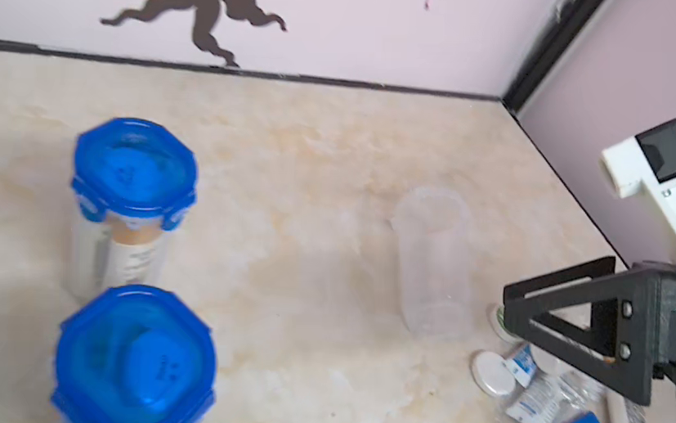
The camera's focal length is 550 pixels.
Pixel <220, 313> is how far from the camera? Tell me briefly.
Answer: Estimated at 49 cm.
Please estimate how far pixel <487, 366> lies from pixel <36, 165>. Tell me briefly.
Answer: roughly 49 cm
Which is nearer in depth, pixel <487, 366> or pixel <87, 370>? Tell me briefly.
Answer: Pixel <87, 370> is closest.
Is pixel <31, 204> more distant from the camera than 40 cm?
Answer: yes
Give me the range from the camera to pixel <159, 42>. Tell me briefly.
Answer: Depth: 71 cm.
Give me the range from the camera to pixel <36, 165>. Tell me briefly.
Answer: Somewhere near 50 cm.
